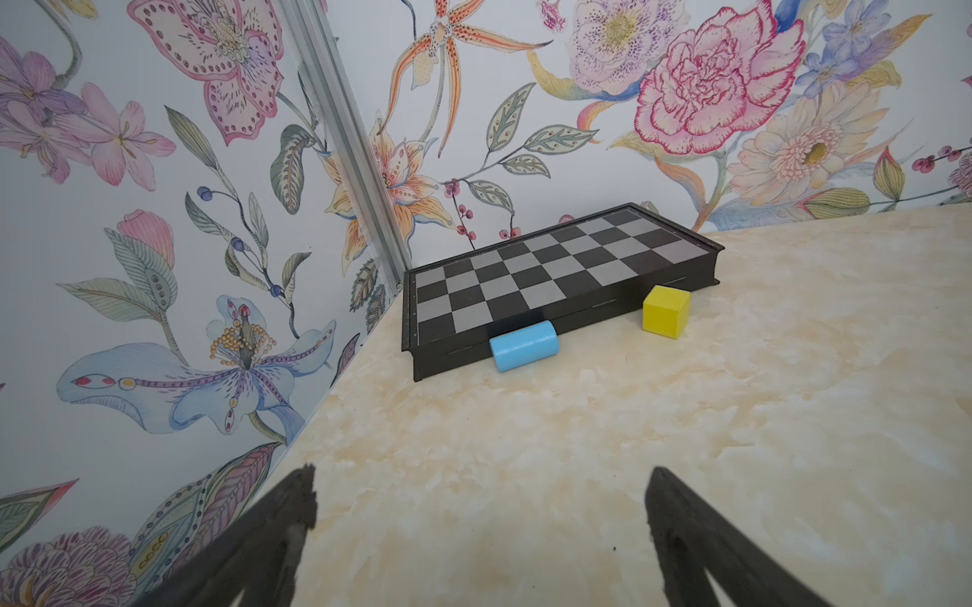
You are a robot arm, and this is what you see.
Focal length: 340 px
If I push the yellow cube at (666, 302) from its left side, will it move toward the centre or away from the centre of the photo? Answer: Away from the centre.
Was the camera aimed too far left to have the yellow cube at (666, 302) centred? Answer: Yes.
